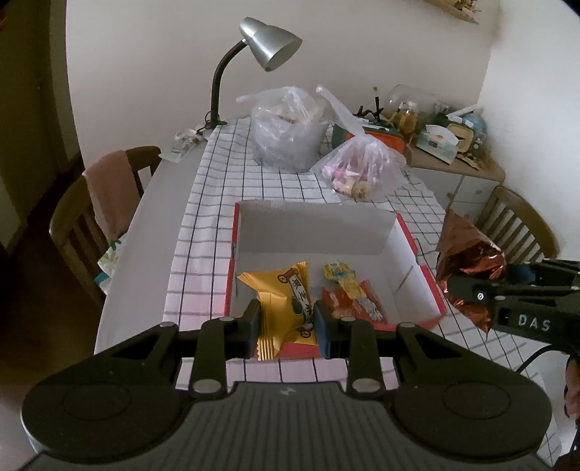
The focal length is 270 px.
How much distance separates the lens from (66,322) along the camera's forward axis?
1.03 meters

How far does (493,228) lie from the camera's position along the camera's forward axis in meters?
0.99

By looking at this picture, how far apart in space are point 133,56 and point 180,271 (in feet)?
2.75

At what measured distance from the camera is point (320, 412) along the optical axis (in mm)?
51

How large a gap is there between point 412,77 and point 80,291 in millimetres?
1964

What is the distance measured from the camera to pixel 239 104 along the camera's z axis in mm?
905

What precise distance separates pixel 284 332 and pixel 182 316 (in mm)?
288

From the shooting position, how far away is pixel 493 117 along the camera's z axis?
36.51 inches

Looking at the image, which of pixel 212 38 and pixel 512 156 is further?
pixel 512 156

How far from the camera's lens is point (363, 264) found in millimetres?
491

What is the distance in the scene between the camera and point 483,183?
0.93m

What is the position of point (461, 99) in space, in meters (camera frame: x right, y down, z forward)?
(0.846, -0.690, 0.979)

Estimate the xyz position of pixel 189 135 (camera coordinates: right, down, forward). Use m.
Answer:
(-0.321, -0.350, 0.806)

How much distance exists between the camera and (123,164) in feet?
2.15

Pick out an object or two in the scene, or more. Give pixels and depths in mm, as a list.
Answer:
- red box (424,279): 352 mm
- yellow snack packet (286,308): 139 mm
- Oreo bag (468,261): 161 mm
- silver desk lamp (268,47): 558 mm
- checked tablecloth (218,203): 573 mm

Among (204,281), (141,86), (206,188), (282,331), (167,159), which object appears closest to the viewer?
(282,331)

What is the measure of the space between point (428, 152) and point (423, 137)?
2.43 inches

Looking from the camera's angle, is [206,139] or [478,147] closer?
[206,139]
